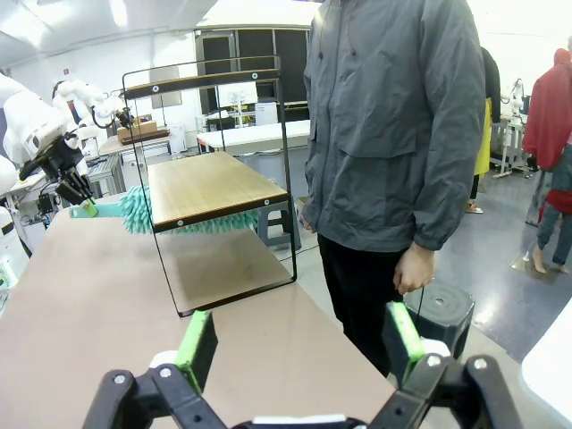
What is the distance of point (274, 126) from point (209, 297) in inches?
83.10

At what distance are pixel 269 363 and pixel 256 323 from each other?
0.083m

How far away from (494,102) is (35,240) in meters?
3.947

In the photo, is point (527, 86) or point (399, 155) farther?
point (527, 86)

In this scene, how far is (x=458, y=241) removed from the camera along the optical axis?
2.251 metres

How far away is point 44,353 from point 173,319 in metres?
0.238

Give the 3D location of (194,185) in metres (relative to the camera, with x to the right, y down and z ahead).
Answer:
(-0.165, -0.068, 0.558)

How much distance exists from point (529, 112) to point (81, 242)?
232.6cm

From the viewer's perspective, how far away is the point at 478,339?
134.9 cm

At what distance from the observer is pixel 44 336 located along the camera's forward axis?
41.8 centimetres

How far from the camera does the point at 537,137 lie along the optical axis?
4.867 ft

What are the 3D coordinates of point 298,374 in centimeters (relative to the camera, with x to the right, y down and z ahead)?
(1.6, 18.7, 36.9)

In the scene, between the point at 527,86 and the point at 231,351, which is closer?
the point at 231,351

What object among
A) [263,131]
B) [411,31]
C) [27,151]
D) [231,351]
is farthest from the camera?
[263,131]

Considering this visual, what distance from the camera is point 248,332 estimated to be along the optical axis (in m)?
0.446

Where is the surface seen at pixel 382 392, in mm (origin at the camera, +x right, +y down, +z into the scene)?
(114, 199, 330)

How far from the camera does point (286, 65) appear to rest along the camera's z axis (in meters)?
6.702

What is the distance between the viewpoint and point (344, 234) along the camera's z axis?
669 millimetres

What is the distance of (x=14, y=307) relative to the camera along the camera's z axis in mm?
481

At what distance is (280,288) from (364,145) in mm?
293

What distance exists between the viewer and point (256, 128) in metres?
2.363

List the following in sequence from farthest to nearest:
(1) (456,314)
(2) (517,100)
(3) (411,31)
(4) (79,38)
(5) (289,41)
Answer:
(5) (289,41) > (4) (79,38) > (2) (517,100) > (1) (456,314) > (3) (411,31)

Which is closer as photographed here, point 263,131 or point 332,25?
point 332,25
